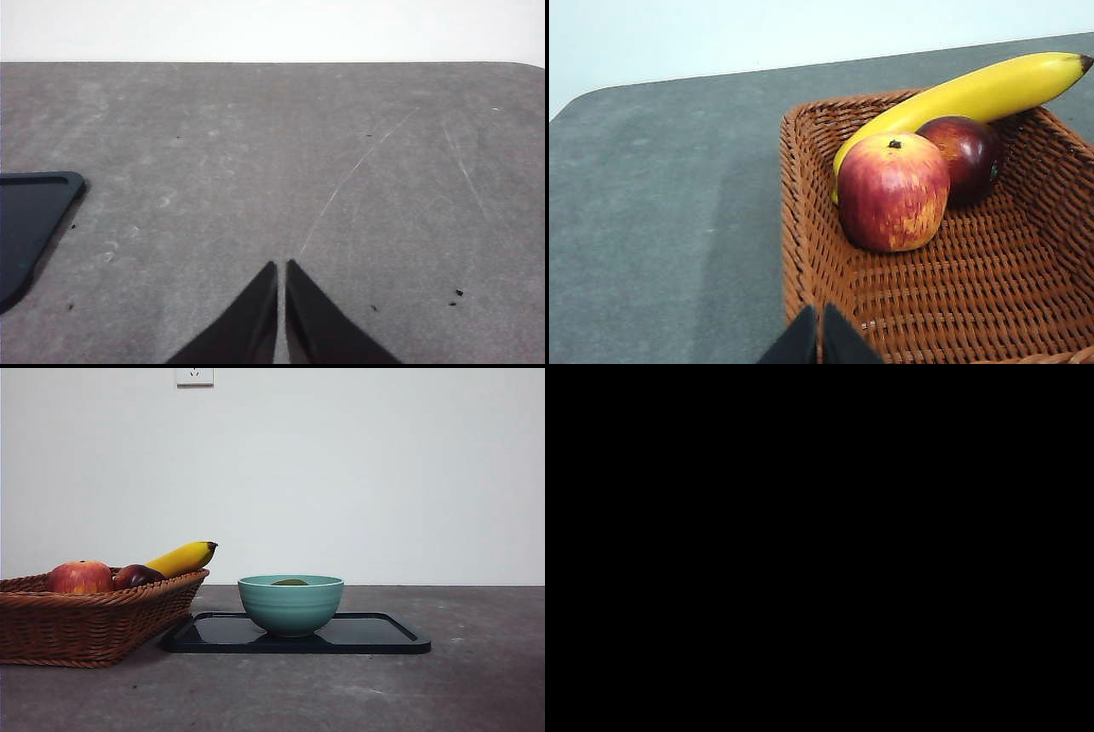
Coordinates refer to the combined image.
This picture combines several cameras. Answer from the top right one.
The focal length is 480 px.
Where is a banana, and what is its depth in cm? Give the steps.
Location: (971, 97)
Opposite edges: (839, 147), (1090, 58)
Size in the image = √((1090 - 839)² + (147 - 58)²) = 266 px
True size ≈ 18.2 cm
Distance from the camera = focal length × true size / size in the image = 480 × 18.2 / 266 = 32.8 cm
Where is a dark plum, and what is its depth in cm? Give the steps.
Location: (966, 155)
Opposite edges: (948, 117), (983, 189)
Size in the image = √((983 - 948)² + (189 - 117)²) = 80 px
True size ≈ 5.5 cm
Distance from the camera = focal length × true size / size in the image = 480 × 5.5 / 80 = 33.0 cm
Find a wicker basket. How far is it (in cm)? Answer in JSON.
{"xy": [823, 267], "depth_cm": 24.8}
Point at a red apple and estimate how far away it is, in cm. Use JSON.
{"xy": [894, 190], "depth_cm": 27.4}
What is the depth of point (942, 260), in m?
0.30
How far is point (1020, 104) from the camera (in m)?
0.34
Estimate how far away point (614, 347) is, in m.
0.28
